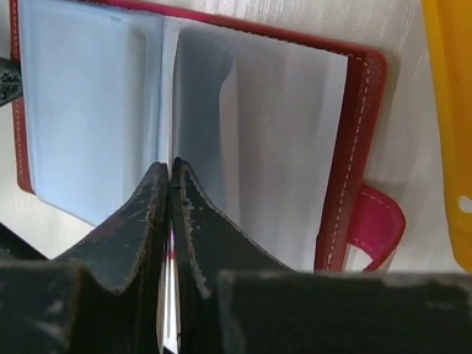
the red cover at (365, 78) from gripper fingertips: 63 millimetres
